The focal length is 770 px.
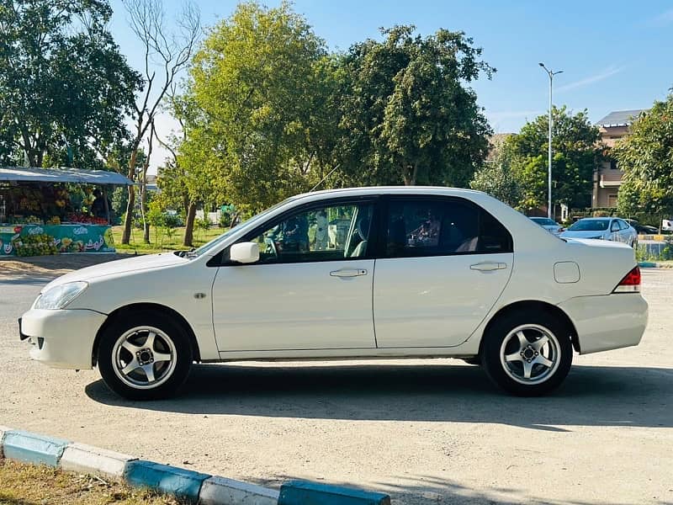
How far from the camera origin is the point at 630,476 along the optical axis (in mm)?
4609

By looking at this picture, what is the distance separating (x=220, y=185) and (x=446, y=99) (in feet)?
38.7

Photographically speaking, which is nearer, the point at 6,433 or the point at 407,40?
the point at 6,433

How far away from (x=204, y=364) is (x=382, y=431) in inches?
125

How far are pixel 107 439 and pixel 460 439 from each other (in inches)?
96.8

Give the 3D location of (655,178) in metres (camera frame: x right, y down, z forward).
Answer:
(11.36, -2.62, 27.45)

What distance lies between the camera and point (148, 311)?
640 cm

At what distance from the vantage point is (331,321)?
6430 millimetres

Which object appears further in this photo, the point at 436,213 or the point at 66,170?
the point at 66,170

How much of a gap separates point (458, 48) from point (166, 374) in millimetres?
34863

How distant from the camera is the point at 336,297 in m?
6.43

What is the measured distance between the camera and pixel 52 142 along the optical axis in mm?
29359

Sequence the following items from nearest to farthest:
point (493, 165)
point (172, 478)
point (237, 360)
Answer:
1. point (172, 478)
2. point (237, 360)
3. point (493, 165)

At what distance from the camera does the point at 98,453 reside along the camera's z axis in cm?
453

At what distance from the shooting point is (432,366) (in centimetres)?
812

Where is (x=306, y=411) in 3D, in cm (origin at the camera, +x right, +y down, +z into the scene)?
(-24, 128, 621)

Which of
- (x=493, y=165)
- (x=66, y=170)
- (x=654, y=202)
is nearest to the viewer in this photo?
(x=66, y=170)

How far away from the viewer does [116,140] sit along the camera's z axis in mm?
29938

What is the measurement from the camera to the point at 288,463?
15.9 feet

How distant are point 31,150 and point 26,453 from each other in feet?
88.5

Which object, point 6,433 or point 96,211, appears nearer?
point 6,433

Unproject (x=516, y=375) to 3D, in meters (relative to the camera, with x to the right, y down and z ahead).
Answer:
(1.53, 1.05, 6.55)

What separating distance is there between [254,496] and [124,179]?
23.9 m
